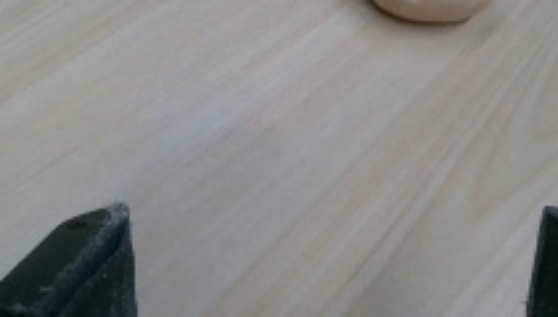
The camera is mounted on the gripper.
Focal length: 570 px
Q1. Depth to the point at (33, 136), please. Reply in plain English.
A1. 156 millimeters or so.

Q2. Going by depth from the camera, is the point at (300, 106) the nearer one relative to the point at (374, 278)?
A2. no

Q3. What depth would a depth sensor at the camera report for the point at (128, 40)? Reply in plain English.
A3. Close to 180 millimeters.

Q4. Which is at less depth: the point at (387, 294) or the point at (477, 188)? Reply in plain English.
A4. Looks like the point at (387, 294).

